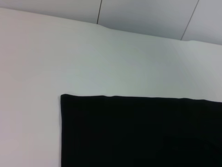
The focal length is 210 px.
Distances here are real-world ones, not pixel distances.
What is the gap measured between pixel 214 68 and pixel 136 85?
0.320 metres

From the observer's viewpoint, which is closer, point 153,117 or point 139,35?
point 153,117

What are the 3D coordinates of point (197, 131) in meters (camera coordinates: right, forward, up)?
(0.168, 0.402, -0.088)

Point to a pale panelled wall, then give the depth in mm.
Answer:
(145,15), 791 mm

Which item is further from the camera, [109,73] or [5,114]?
[109,73]

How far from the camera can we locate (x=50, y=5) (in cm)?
73.7

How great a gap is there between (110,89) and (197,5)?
0.541 meters

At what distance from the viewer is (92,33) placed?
68.9 centimetres

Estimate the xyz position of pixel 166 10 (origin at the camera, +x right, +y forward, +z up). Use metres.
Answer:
(0.211, 0.785, 0.271)

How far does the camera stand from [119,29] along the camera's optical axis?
0.815 metres

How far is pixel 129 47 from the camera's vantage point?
66.1 centimetres

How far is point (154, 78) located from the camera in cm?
54.0

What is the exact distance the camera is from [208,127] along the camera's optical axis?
418 mm

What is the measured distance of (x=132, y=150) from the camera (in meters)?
0.339

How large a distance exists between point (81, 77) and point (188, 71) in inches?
12.68

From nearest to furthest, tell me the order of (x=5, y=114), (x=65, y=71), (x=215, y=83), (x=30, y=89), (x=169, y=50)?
1. (x=5, y=114)
2. (x=30, y=89)
3. (x=65, y=71)
4. (x=215, y=83)
5. (x=169, y=50)

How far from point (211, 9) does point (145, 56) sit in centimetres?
37.0

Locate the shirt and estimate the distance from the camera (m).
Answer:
(139, 132), 0.372 m

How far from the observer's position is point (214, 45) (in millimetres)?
841
